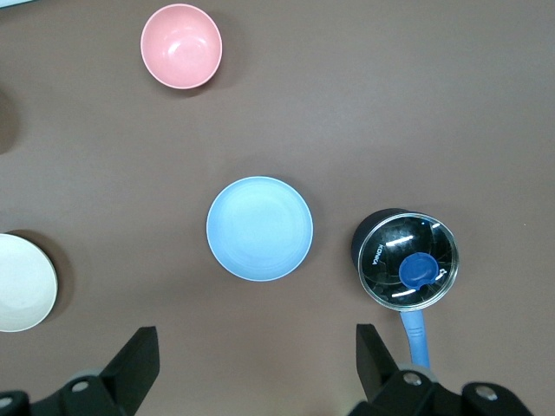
Between the spot at x=473, y=339 and the blue plate seen at x=260, y=229, the distance is 19 inches.
The spot at x=135, y=90 lies at a distance from the spot at x=238, y=262 of about 15 inches.
The distance between the camera and the blue plate seen at x=260, y=229 comes out to 25 inches.
The distance separating the spot at x=465, y=340 and the spot at x=427, y=270 is roughly 10 inches.
From the viewpoint of this photo, the spot at x=465, y=340 is 26 inches away.
The depth of the spot at x=473, y=339 is 26 inches.
Depth-wise, the spot at x=532, y=185 exceeds the spot at x=427, y=270 by 4 inches.
